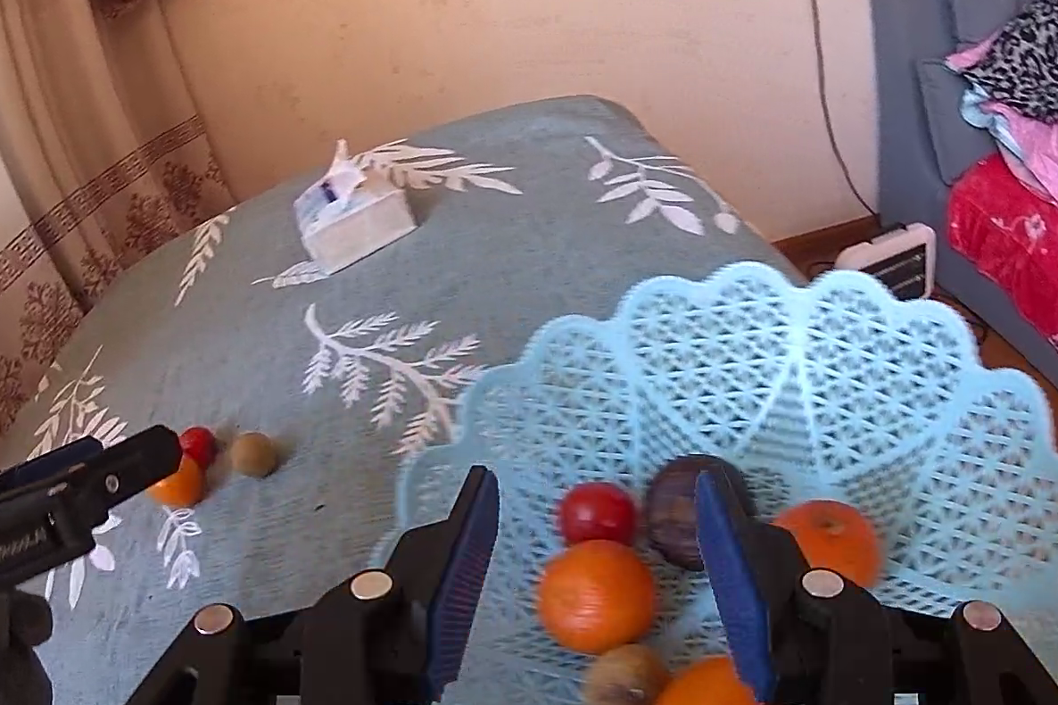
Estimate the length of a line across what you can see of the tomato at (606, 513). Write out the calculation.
Physical size ~ 2.9 cm
Edges: (557, 513), (637, 513)
Size in the image = 637 - 557 = 80 px
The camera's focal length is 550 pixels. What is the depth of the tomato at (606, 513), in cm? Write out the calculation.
Depth = focal length * physical size / size in the image = 550 * 2.9 / 80 = 19.9 cm
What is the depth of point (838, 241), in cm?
153.0
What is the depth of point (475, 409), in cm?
20.9
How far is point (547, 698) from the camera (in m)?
0.151
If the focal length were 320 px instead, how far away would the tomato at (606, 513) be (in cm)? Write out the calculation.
Depth = focal length * physical size / size in the image = 320 * 2.9 / 80 = 11.6 cm
